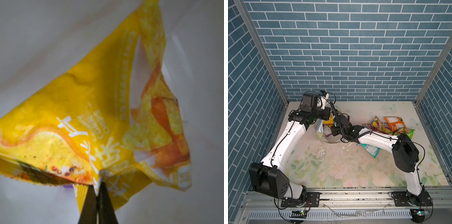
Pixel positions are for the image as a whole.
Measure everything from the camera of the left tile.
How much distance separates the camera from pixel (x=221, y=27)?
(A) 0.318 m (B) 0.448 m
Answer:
(A)
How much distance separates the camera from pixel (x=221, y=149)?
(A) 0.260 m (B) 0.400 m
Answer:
(A)
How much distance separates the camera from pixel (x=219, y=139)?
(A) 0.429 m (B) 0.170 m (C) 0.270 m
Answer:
(C)
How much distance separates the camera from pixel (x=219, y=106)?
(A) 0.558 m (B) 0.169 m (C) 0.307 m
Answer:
(C)
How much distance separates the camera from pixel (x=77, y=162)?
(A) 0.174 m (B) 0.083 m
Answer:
(B)
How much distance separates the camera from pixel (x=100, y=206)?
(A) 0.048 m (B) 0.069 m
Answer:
(B)
